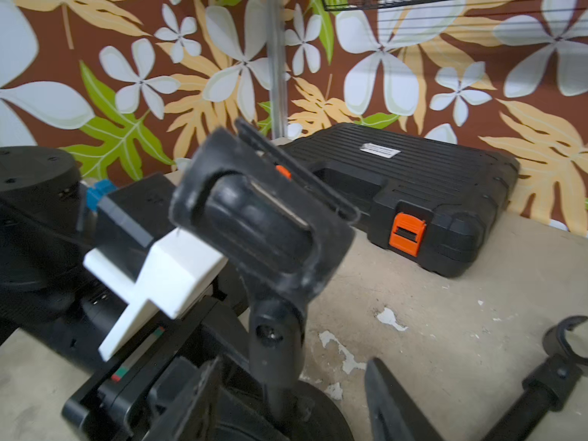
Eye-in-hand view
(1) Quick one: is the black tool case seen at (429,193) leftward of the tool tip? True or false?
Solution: False
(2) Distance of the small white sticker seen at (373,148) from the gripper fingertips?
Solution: The gap is 45.0 centimetres.
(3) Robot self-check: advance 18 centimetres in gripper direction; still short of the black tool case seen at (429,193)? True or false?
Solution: True
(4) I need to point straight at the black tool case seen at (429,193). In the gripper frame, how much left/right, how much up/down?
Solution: Move the gripper 18.0 centimetres to the right and 2.3 centimetres down.
